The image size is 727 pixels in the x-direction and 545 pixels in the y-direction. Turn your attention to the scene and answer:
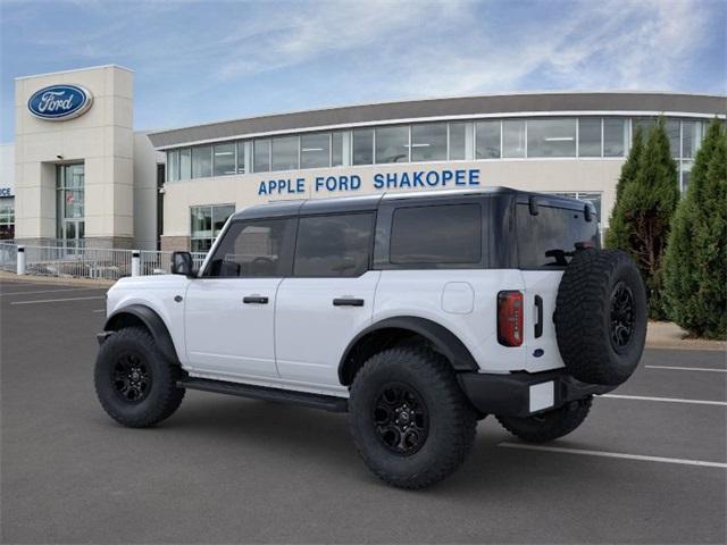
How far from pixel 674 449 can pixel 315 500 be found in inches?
119

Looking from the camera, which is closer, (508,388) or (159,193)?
(508,388)

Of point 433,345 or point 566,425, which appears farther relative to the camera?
point 566,425

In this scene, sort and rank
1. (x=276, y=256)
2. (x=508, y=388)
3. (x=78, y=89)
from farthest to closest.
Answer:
(x=78, y=89), (x=276, y=256), (x=508, y=388)

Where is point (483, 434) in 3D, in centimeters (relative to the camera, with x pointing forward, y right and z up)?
(625, 104, -140)

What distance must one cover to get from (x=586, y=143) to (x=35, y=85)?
94.8ft

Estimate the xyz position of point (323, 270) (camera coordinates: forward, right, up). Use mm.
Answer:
(5352, -299, 13)

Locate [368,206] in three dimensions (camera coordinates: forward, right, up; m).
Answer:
(5.26, 0.04, 0.48)

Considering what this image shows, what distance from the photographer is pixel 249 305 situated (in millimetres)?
5621

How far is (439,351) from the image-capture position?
15.4 feet

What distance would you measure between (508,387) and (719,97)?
25.9m

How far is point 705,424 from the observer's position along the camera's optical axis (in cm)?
663

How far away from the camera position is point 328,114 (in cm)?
2955

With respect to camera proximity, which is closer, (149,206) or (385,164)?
(385,164)

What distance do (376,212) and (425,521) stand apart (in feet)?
7.08

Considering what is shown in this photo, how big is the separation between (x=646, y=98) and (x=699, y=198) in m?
14.6

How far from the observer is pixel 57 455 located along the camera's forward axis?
542 cm

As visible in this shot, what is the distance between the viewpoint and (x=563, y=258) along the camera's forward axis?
5.08 meters

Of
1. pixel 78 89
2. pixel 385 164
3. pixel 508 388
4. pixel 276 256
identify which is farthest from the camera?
pixel 78 89

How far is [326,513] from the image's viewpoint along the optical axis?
4.23m

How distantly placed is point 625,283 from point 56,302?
17909 mm

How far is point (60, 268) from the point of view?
3144 cm

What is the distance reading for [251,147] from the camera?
3200 centimetres
